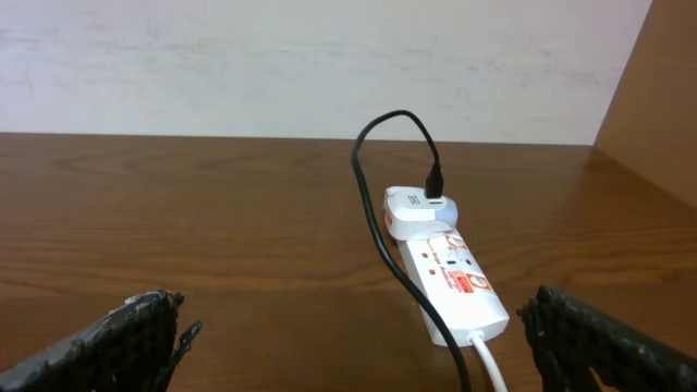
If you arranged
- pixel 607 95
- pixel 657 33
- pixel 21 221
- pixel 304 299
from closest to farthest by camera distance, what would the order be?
pixel 304 299, pixel 21 221, pixel 657 33, pixel 607 95

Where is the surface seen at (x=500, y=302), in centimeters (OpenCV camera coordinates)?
(14.0, 9.7, 31.7)

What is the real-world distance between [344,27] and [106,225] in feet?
1.357

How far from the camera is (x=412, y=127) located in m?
0.626

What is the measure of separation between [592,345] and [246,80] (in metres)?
0.568

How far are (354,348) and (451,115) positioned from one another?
0.470 metres

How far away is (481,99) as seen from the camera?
609 mm

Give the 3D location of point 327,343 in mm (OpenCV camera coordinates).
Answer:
(-14, 115, 272)

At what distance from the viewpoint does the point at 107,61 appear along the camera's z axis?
523mm

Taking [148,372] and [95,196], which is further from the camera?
[95,196]

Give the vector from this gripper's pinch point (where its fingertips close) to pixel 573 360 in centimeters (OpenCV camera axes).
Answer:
(5.3, 0.4, -1.4)

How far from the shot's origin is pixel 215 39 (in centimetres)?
52.2

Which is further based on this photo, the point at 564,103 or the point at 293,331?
the point at 564,103

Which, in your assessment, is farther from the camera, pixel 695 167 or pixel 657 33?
pixel 657 33

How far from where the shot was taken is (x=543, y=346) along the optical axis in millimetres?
91

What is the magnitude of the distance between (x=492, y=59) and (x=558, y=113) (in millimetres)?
173

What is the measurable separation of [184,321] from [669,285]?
0.453m

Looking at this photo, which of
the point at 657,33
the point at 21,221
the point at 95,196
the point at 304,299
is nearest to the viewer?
the point at 304,299

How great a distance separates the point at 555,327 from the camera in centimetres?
8.5

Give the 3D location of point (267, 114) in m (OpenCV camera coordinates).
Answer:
(-0.130, -0.133, 0.590)

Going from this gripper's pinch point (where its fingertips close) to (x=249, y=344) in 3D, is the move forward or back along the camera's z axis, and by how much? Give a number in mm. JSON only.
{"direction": "forward", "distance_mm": 173}

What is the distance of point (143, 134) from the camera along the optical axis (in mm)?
587

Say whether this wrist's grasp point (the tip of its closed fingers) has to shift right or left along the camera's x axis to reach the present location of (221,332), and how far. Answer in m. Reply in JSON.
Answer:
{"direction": "left", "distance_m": 0.097}

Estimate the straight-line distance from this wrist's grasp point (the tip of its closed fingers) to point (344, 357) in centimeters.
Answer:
18.9

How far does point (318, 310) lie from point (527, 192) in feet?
1.165

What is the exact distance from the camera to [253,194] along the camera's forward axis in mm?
454

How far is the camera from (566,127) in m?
0.651
